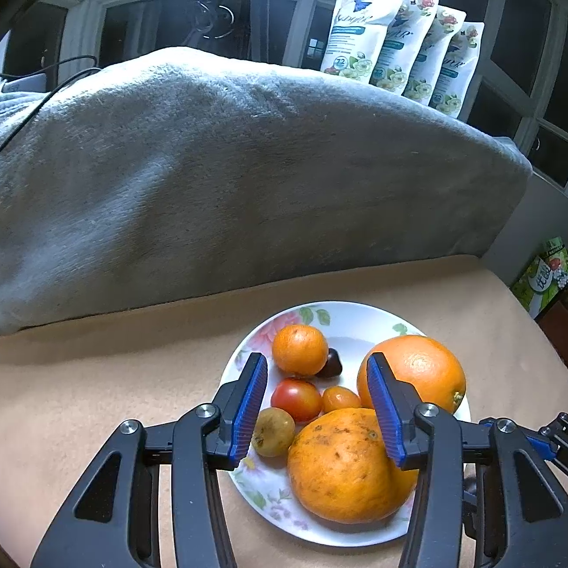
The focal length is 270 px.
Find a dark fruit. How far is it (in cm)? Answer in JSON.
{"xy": [330, 364], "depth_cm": 18.7}
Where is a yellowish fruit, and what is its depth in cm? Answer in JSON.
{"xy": [273, 431], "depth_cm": 12.9}
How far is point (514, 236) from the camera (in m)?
0.414
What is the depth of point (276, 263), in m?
0.215
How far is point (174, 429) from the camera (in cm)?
6.5
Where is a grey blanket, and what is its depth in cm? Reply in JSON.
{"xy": [235, 175], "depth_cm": 14.5}
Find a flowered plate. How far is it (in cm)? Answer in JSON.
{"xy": [358, 317], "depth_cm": 21.7}
